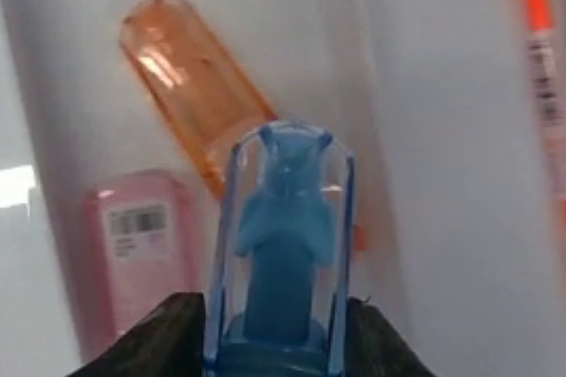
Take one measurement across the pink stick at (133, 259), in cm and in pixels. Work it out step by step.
True span ≈ 2.7 cm
Opposite edges: (92, 261), (200, 257)
Span in pixels = √((200 − 92)² + (261 − 257)²) = 108 px
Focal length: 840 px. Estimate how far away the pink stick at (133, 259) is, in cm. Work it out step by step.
Distance = focal length × true span ÷ span in pixels = 840 × 2.7 ÷ 108 = 21.0 cm
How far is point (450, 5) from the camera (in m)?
0.229
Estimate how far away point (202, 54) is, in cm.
20.7
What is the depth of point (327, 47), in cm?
22.4
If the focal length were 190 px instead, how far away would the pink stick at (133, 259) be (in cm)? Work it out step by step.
Distance = focal length × true span ÷ span in pixels = 190 × 2.7 ÷ 108 = 4.8 cm
